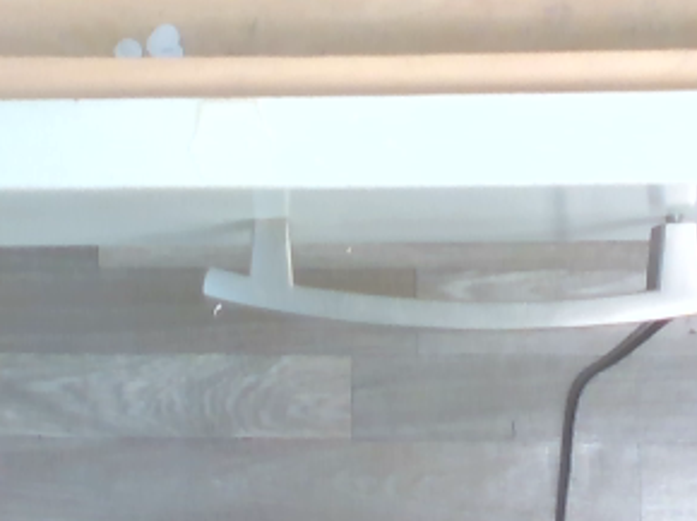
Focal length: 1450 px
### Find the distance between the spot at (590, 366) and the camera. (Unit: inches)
44.0 inches

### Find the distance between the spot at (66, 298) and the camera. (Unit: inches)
43.3 inches

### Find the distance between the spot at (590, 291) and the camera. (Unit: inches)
44.0 inches

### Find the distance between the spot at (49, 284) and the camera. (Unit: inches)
43.4 inches

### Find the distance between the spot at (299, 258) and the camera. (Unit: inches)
43.8 inches

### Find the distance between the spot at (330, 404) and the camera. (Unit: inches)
43.5 inches

